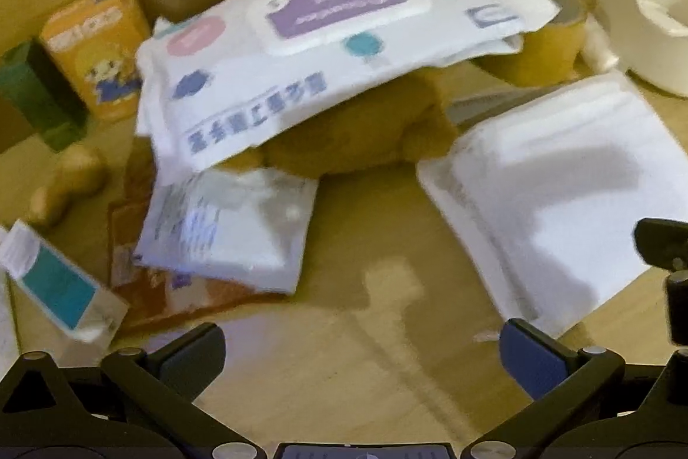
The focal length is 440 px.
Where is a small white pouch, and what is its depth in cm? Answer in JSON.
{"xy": [229, 228], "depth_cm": 26.1}
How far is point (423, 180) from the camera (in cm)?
27.1
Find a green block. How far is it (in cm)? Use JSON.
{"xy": [40, 92], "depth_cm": 28.5}
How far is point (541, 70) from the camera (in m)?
0.31
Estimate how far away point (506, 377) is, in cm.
21.7
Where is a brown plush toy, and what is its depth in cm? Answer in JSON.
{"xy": [358, 132], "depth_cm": 25.1}
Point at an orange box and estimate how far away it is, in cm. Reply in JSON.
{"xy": [96, 44], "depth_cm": 28.4}
